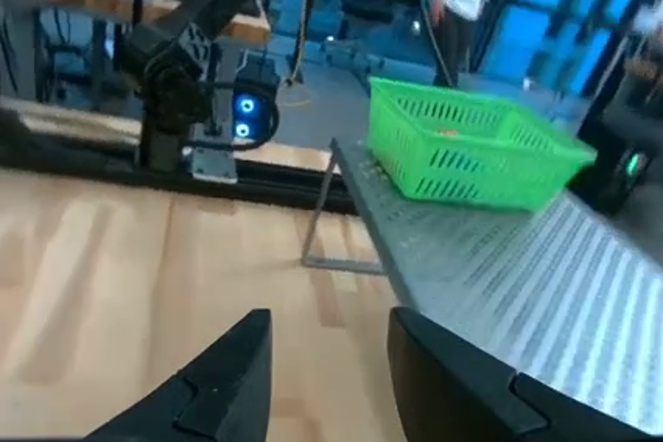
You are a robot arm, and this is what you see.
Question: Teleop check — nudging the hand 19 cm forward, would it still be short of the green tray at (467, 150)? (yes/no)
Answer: Yes.

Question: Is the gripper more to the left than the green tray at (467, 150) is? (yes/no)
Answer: Yes.

